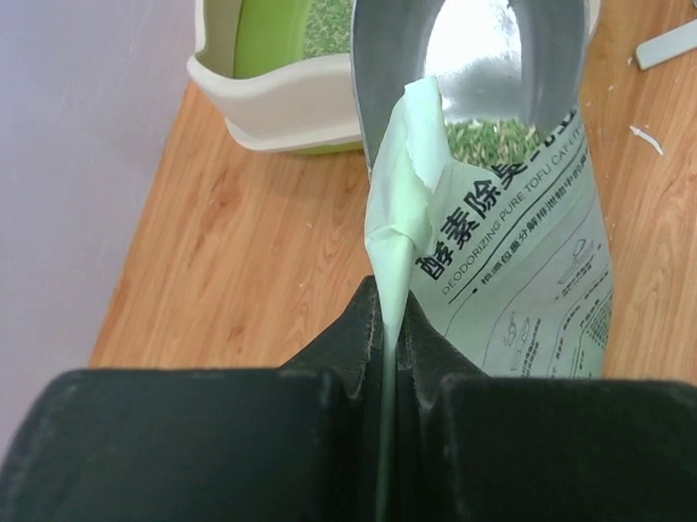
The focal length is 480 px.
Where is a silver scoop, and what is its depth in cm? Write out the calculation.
Location: (483, 15)
Opposite edges: (351, 53), (584, 53)
Apparent size = 584 − 351 = 233 px
Actual size ≈ 8.6 cm
Depth = focal length × actual size ÷ apparent size = 480 × 8.6 ÷ 233 = 17.7 cm
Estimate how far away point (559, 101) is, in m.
0.176
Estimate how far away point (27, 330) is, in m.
0.565
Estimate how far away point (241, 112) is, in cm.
40.9
